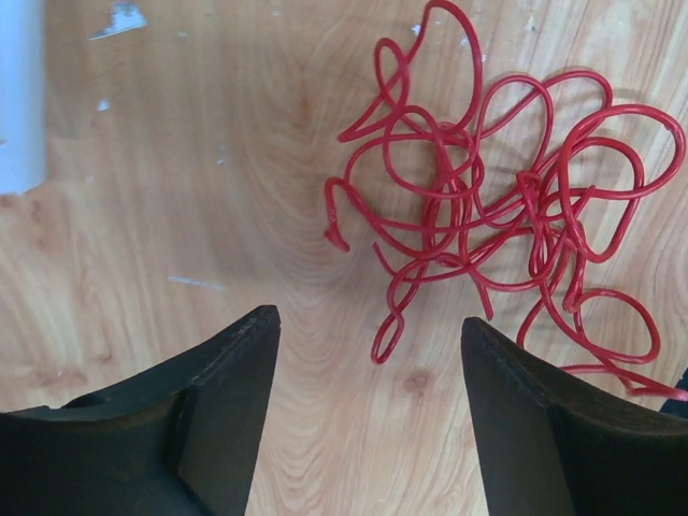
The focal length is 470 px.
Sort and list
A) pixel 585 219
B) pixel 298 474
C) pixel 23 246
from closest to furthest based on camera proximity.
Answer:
1. pixel 585 219
2. pixel 23 246
3. pixel 298 474

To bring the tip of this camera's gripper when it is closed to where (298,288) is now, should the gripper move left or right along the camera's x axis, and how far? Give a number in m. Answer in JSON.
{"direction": "left", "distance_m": 0.026}

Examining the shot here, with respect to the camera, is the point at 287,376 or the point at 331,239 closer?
the point at 331,239

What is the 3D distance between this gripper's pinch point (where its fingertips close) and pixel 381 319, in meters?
0.043

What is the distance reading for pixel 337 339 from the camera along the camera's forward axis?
19.8 centimetres

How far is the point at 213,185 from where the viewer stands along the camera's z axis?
16.6 centimetres

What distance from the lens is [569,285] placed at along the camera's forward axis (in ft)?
0.574

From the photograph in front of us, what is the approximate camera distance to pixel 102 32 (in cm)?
14.3

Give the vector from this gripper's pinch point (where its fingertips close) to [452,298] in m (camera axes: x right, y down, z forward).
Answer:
(0.035, -0.004, 0.034)

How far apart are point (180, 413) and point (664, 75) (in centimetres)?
15.9

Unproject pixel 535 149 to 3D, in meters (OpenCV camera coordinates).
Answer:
(0.063, -0.036, 0.149)

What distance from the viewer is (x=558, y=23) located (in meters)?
0.130

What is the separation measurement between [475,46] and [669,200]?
0.088 metres

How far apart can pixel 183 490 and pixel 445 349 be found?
0.451 ft

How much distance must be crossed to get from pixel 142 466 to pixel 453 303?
140 mm

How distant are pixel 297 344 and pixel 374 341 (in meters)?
0.033

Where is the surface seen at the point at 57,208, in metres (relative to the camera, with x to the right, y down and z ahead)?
(-0.105, -0.018, 0.175)

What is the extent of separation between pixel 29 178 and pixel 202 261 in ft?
0.207

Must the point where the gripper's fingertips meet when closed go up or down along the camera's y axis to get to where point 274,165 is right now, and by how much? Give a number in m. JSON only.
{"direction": "up", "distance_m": 0.052}

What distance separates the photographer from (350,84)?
0.144 metres

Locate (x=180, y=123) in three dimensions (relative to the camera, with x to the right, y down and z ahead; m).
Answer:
(-0.053, -0.044, 0.155)

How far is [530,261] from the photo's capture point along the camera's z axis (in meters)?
0.170

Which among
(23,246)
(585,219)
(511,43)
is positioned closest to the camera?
(511,43)

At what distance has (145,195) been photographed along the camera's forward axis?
17.0 cm

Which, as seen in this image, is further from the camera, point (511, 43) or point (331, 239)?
point (331, 239)

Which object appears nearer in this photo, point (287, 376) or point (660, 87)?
point (660, 87)

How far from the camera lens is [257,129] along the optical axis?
0.506 ft
